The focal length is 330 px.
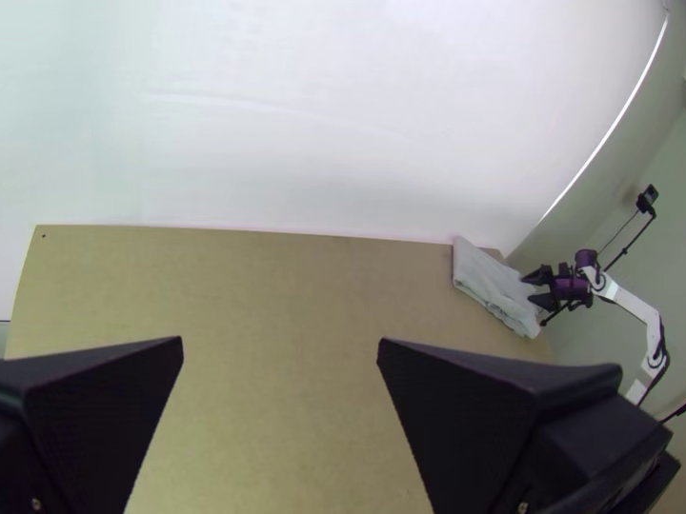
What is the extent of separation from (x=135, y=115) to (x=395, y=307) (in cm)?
55.1

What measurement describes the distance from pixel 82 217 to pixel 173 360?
0.511 m

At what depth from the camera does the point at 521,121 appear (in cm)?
64.4

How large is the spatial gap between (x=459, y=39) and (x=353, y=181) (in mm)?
336

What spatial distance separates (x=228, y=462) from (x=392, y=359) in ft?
1.152

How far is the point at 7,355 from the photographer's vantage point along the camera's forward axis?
0.247m

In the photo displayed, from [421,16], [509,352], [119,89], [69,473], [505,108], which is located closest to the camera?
[69,473]

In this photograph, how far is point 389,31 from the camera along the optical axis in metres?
0.395

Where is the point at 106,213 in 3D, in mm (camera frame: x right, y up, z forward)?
(-388, 76, 441)

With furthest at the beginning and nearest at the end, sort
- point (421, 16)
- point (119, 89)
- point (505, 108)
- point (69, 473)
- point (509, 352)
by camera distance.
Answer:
point (509, 352) → point (505, 108) → point (421, 16) → point (119, 89) → point (69, 473)

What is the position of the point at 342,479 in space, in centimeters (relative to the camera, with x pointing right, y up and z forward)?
(1.3, -30.3, 37.8)

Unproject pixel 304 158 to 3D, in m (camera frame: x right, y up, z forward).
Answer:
(-0.061, 0.165, 0.531)

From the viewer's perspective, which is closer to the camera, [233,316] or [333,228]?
[233,316]

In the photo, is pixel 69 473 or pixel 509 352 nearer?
pixel 69 473

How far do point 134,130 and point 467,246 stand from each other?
0.806 meters

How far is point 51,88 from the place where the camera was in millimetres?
252

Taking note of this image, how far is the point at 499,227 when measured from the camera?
1.005 m

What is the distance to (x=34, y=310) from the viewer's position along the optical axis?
1.004 feet

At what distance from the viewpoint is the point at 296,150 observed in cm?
51.3

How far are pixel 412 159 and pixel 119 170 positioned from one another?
52.5cm

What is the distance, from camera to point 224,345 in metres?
0.430

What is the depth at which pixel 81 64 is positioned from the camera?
9.99 inches

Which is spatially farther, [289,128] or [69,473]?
[289,128]
